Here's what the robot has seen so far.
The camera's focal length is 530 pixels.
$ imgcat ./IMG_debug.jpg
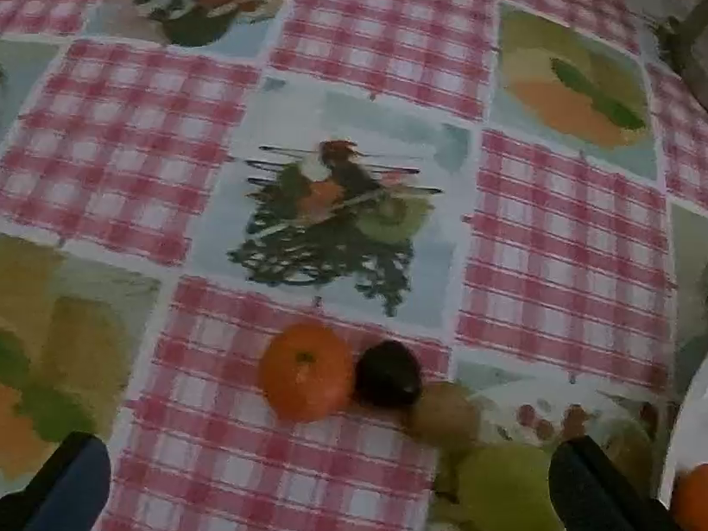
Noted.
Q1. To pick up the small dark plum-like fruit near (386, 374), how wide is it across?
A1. about 2.6 centimeters

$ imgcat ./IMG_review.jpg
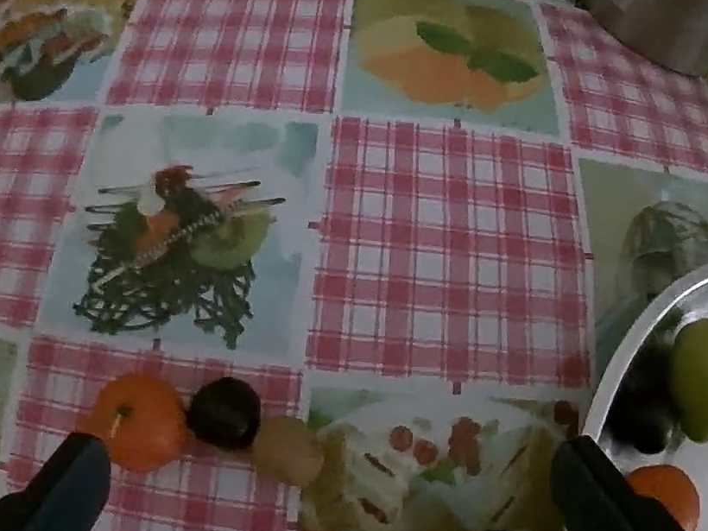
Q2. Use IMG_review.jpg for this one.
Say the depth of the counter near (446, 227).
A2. about 23.0 centimeters

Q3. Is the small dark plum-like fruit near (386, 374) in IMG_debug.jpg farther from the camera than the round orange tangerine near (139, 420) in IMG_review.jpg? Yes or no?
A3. yes

